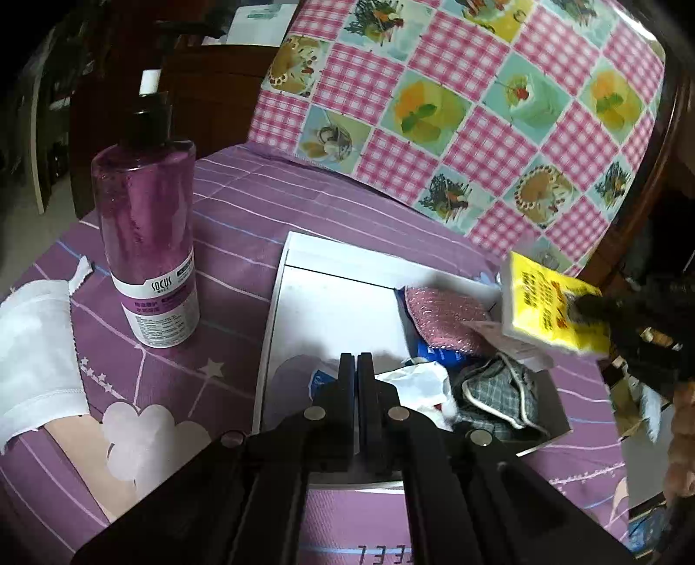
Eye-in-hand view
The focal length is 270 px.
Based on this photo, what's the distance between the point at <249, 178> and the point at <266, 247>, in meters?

Around 0.179 m, point to point.

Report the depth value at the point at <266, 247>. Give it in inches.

About 10.5 in.

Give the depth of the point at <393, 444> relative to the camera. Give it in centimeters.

The camera is 7.1 cm from the point at <393, 444>.

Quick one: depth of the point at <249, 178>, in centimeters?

36.8 cm.

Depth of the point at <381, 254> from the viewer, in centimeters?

24.9 cm, roughly.

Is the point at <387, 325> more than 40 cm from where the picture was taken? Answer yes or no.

no

